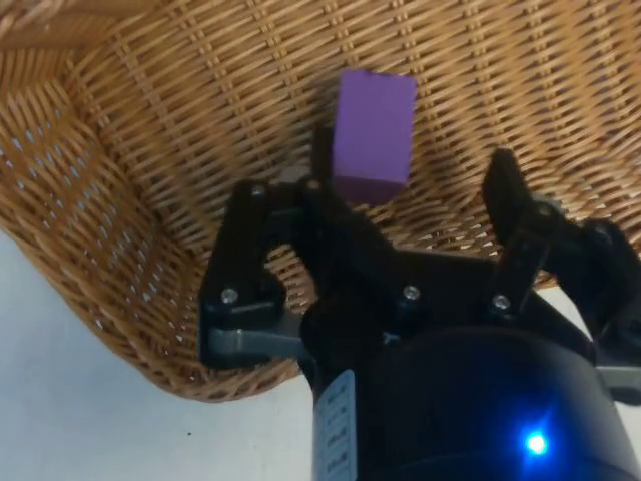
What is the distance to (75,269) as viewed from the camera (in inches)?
9.65

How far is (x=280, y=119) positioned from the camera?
0.27m

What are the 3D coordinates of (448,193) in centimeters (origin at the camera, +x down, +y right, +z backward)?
(-2.7, 6.0, -29.0)

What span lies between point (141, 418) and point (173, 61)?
219mm

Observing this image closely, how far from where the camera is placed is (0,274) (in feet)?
1.02

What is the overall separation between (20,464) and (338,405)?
1.115ft

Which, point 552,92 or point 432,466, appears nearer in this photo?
point 432,466

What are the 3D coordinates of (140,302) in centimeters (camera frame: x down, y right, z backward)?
(2.3, -8.1, -27.2)

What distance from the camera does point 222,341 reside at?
0.15 meters

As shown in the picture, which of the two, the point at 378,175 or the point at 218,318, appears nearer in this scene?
the point at 218,318

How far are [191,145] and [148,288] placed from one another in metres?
0.07

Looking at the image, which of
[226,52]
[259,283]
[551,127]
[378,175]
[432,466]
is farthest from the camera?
[551,127]

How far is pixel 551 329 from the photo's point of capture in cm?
13.7

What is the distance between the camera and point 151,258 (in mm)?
283

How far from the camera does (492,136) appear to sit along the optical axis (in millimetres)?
277

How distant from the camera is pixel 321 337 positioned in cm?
13.7

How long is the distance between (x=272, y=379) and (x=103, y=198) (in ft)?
0.36

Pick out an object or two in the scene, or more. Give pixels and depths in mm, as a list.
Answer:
- weave (150, 149): 270 mm
- block (373, 133): 227 mm
